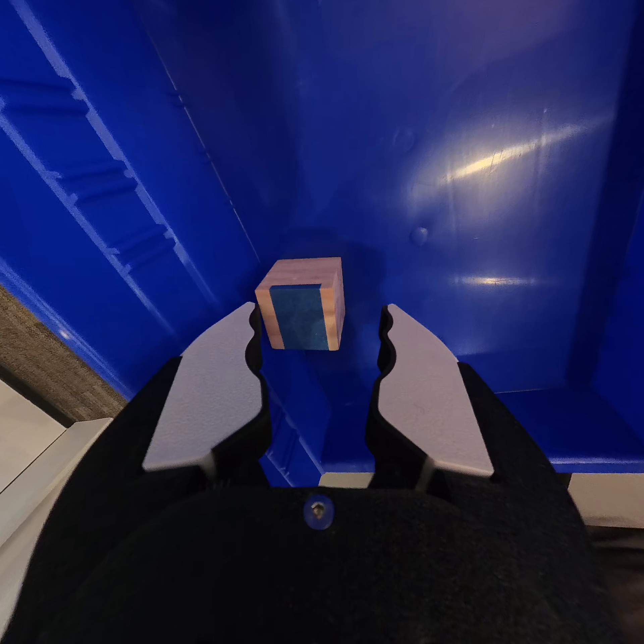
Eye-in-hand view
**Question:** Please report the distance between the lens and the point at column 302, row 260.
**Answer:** Around 15.6 cm.

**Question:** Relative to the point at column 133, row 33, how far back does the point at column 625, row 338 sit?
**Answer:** Around 3.7 cm.

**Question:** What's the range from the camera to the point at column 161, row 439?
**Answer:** Around 6.5 cm.

